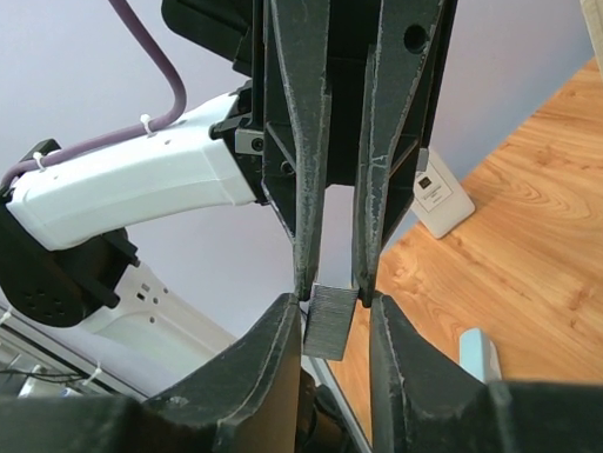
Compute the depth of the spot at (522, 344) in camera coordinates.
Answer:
20.9 inches.
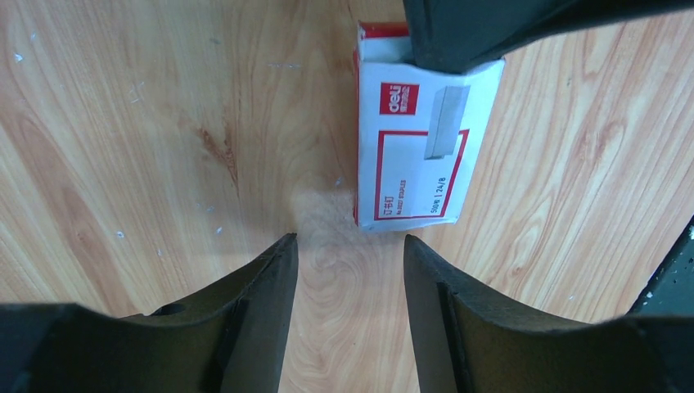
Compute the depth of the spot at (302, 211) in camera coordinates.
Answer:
5.7 inches.
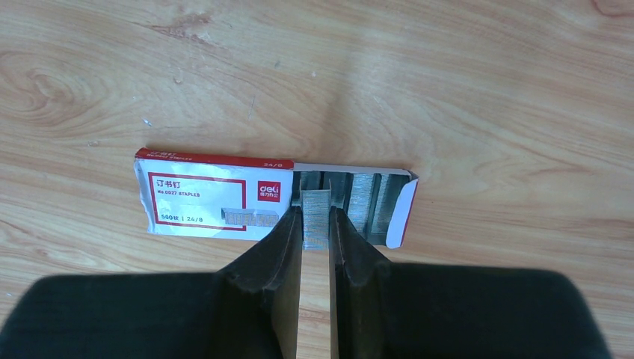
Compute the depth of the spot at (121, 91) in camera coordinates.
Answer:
5.2 inches.
